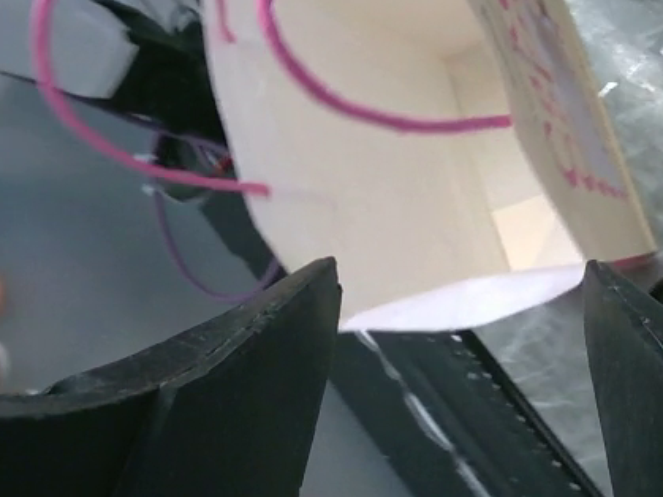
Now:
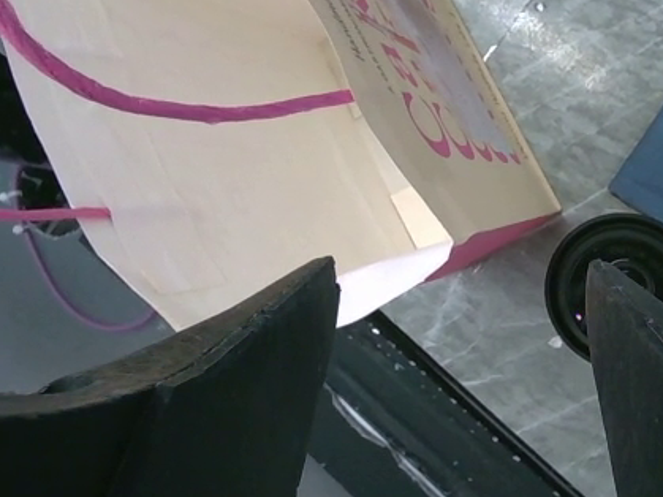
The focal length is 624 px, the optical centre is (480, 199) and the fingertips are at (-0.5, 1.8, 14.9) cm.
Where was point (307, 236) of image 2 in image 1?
[416, 238]
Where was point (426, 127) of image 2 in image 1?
[561, 156]
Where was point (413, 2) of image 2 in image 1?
[549, 35]
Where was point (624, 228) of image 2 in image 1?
out of view
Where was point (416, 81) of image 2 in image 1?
[553, 112]
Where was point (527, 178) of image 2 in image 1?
[630, 215]
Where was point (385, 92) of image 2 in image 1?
[532, 120]
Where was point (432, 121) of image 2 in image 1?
[565, 151]
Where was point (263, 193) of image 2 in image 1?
[388, 195]
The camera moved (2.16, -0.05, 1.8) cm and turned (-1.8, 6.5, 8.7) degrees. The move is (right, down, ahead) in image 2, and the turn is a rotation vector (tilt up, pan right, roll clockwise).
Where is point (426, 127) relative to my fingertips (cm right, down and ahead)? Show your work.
In image 1: (561, 156)
Lens distortion: small
Without the rotation = (561, 156) rotated by (1.8, -6.5, -8.7) degrees = (481, 130)
Parallax in x = 481 - 426 = 55 px
Pixels from centre = 481 - 480 = 1 px
Depth = (focal length * move right - pixels from centre * move ahead) / parallax = (624 * 2.16 - 1 * 1.8) / 55 = (1347.84 - 1.8) / 55 = 1346.04 / 55 = 24.5 cm
Right of the camera = (x - centre x) * depth / focal length = (426 - 480) * 24.5 / 624 = -2.1 cm
Down from the camera = (y - centre y) * depth / focal length = (127 - 199) * 24.5 / 624 = -2.8 cm
Offset = (right, down, depth) - fingertips = (-2.1, -2.8, 24.5) - (-0.5, 1.8, 14.9) = (-1.6, -4.6, 9.6) cm
Would closing now pinch that exact spot? no
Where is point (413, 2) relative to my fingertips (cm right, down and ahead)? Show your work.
In image 1: (549, 35)
Lens distortion: small
Without the rotation = (549, 35) rotated by (1.8, -6.5, -8.7) degrees = (451, 11)
Parallax in x = 451 - 413 = 38 px
Pixels from centre = 451 - 480 = -29 px
Depth = (focal length * move right - pixels from centre * move ahead) / parallax = (624 * 2.16 - (-29) * 1.8) / 38 = (1347.84 - (-52.2)) / 38 = 1400.04 / 38 = 36.8 cm
Right of the camera = (x - centre x) * depth / focal length = (413 - 480) * 36.8 / 624 = -4.0 cm
Down from the camera = (y - centre y) * depth / focal length = (2 - 199) * 36.8 / 624 = -11.6 cm
Offset = (right, down, depth) - fingertips = (-4.0, -11.6, 36.8) - (-0.5, 1.8, 14.9) = (-3.5, -13.4, 21.9) cm
Would closing now pinch that exact spot? no
